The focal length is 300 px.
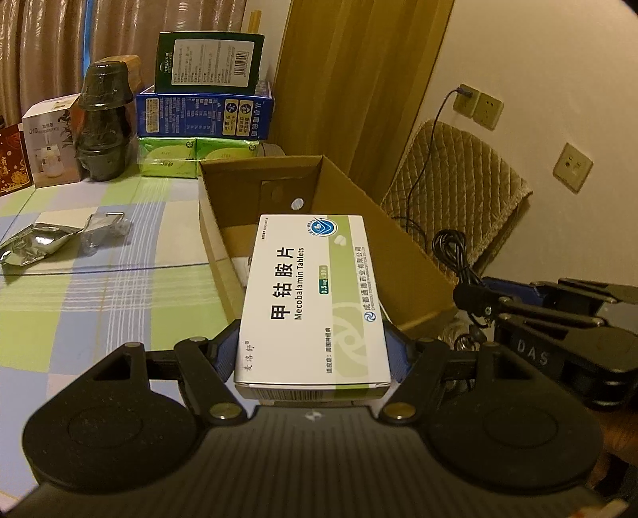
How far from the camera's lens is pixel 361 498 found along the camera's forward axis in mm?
37

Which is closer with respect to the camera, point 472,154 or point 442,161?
point 472,154

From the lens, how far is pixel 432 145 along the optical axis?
0.789m

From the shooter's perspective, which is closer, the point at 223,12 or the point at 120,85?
the point at 120,85

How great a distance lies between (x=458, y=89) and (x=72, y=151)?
974mm

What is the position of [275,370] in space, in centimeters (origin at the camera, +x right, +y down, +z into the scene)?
(-1.6, 5.0, 12.1)

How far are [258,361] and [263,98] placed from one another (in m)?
0.519

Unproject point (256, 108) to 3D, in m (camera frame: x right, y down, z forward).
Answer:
(-0.107, -0.279, 0.517)

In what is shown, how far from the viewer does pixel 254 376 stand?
11.9cm

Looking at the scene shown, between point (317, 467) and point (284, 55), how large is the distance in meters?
0.805

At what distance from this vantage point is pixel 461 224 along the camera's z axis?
713 mm

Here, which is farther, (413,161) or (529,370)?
(413,161)

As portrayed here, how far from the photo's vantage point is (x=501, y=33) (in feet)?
1.700

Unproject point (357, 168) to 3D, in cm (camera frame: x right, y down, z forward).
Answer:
(15.1, -28.9, 97.5)

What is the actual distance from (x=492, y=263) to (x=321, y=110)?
25.26 inches

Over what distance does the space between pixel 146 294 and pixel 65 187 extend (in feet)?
1.299

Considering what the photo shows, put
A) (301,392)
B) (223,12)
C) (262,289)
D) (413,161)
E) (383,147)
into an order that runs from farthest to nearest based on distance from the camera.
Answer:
(223,12) > (383,147) > (413,161) > (262,289) > (301,392)

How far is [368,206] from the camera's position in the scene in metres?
0.407

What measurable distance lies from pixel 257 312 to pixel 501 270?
76.0 cm

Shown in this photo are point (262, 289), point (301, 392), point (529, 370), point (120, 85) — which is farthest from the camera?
point (120, 85)

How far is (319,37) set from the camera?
624 millimetres

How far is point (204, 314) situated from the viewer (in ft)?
1.193

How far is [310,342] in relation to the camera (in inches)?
5.15
